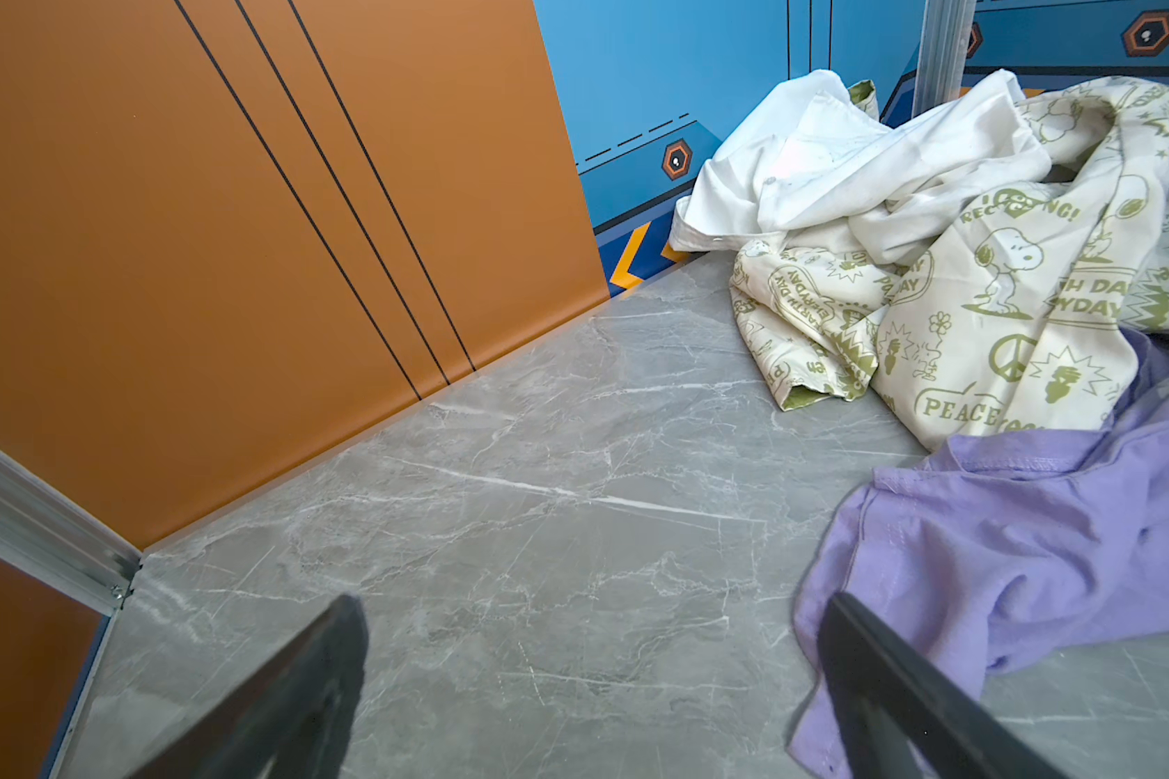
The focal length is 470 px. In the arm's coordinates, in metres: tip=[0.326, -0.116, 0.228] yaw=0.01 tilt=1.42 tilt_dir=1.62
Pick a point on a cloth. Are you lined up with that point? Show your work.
Cloth: at (949, 281)
Spot straight below the gripper: below the picture
Offset right in the picture ≈ 0.225 m
Offset up in the picture ≈ 0.242 m
Picture right, in the arm's axes = (cos(yaw), sin(yaw)) = (cos(0.01), sin(0.01)) = (1.000, 0.010)
Picture up, in the arm's axes = (-sin(yaw), cos(yaw)) = (-0.010, 1.000)
Move = offset right * picture right + offset up * picture up = 0.225 * (1.000, 0.010) + 0.242 * (-0.010, 1.000) = (0.223, 0.244) m
Target = tip + move = (0.326, -0.116) + (0.223, 0.244) = (0.549, 0.128) m
Length of the move = sqrt(0.223^2 + 0.244^2) = 0.331 m
Lined up (within 0.02 m)? 0.331 >= 0.02, so no
